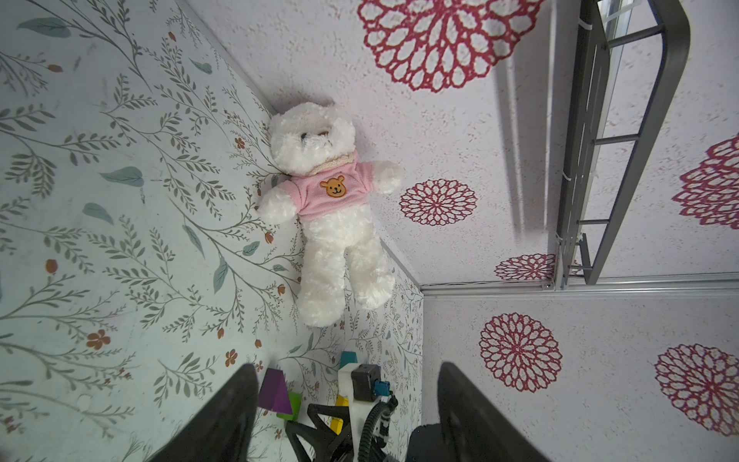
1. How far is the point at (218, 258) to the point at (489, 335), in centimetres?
~85.0 cm.
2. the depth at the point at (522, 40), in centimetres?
~31.4 cm.
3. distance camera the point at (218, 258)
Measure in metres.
~0.305 m.
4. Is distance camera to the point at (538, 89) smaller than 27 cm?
Nope.
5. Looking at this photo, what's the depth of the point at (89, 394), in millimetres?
~198 mm.
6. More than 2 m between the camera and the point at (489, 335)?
Nope.
